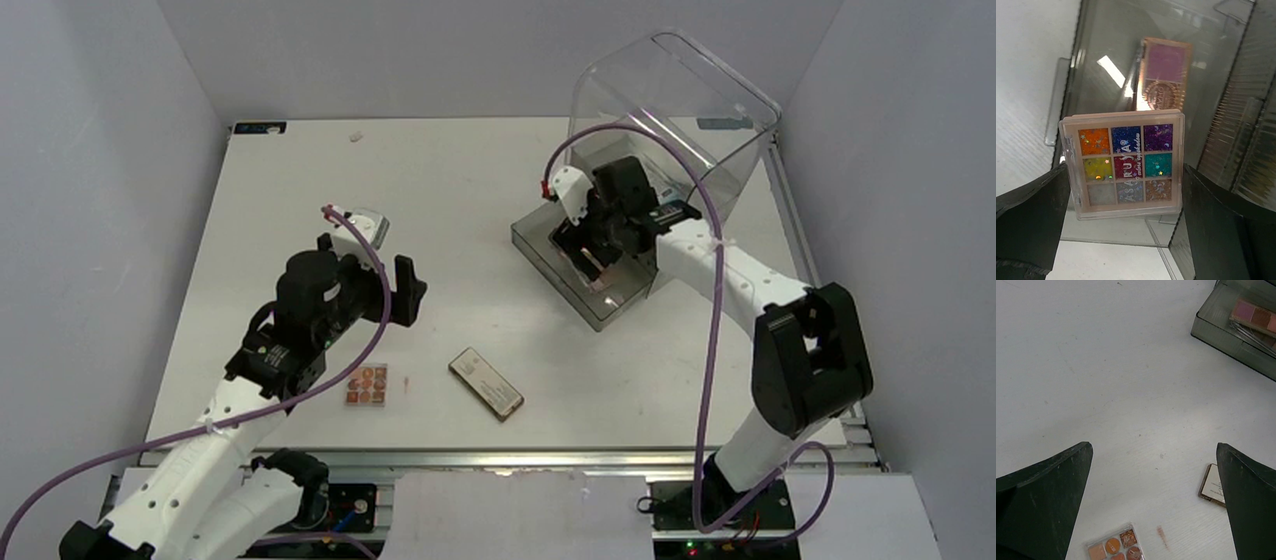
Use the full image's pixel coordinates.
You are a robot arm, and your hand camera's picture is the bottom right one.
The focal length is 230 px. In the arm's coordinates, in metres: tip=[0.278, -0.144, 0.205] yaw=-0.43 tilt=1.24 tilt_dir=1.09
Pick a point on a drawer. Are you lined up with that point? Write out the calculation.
Drawer: pixel (1253, 364)
Where the gripper would land, going straight down: (1140, 479)
Gap right in the image ≈ 0.186 m
Gap up in the image ≈ 0.191 m
Image right, in the arm's axes = (cos(yaw), sin(yaw)) = (cos(-0.43), sin(-0.43)) = (0.909, -0.417)
Image up, in the arm's axes = (-sin(yaw), cos(yaw)) = (0.417, 0.909)
Move = gap right · image right + gap up · image up = 0.186 · (0.909, -0.417) + 0.191 · (0.417, 0.909) = (0.249, 0.096) m
New position = tip + move = (0.278, -0.144) + (0.249, 0.096) = (0.527, -0.048) m
Distance to move = √(0.249² + 0.096²) = 0.267 m
Lined up (within 0.02 m)? 0.267 ≥ 0.02, so no
